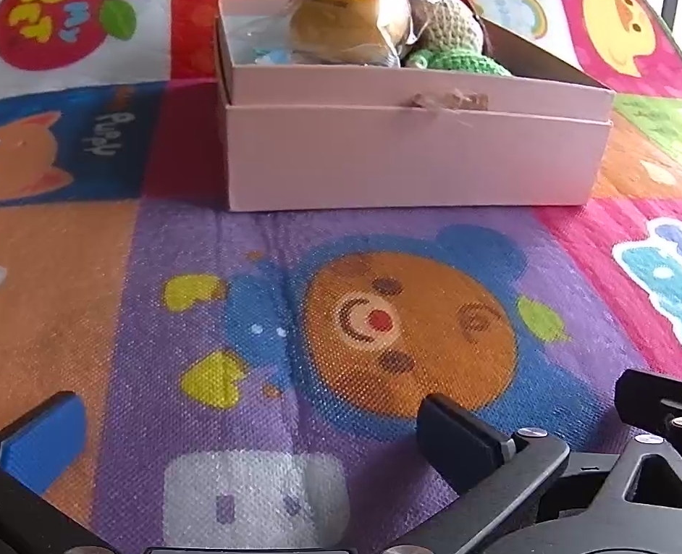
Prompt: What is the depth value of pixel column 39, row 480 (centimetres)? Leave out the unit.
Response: 10

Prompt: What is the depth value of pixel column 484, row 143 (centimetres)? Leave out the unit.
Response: 24

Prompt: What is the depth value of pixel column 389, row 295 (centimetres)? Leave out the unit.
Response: 21

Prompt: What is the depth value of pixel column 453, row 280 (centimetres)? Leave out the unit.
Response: 22

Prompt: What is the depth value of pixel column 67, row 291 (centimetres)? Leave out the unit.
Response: 19

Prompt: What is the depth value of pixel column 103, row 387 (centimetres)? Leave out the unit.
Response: 15

